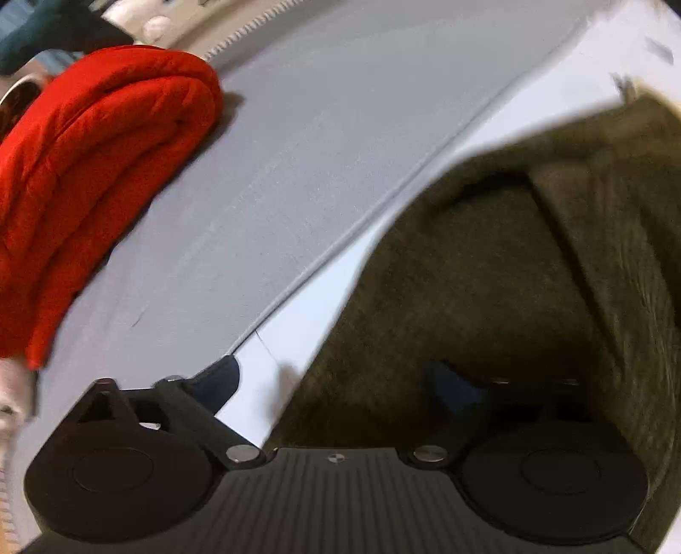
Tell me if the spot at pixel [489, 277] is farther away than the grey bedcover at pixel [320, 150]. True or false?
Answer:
false
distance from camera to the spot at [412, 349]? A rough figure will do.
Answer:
15 centimetres
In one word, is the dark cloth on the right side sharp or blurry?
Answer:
Blurry
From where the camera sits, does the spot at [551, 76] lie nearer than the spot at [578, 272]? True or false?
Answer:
false
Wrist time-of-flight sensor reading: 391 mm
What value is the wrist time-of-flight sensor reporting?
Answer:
The wrist time-of-flight sensor is reporting 391 mm.
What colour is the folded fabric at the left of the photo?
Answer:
Bright red
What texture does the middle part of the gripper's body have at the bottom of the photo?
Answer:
It has a row of fine parallel ridges.
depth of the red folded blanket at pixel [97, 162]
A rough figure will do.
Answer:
29 centimetres
